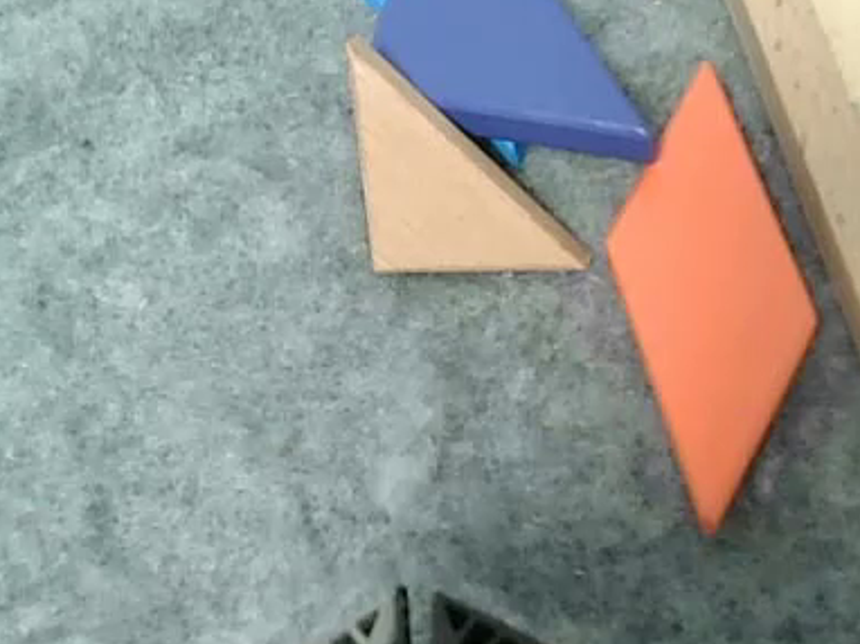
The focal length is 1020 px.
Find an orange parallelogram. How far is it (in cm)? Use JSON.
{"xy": [710, 323], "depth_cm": 14.0}
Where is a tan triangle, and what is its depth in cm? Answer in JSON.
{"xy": [440, 199], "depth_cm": 14.7}
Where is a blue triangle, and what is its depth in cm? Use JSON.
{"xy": [496, 30], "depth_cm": 15.6}
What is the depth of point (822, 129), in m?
0.144
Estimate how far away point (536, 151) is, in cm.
16.0
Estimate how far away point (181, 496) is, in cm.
15.0
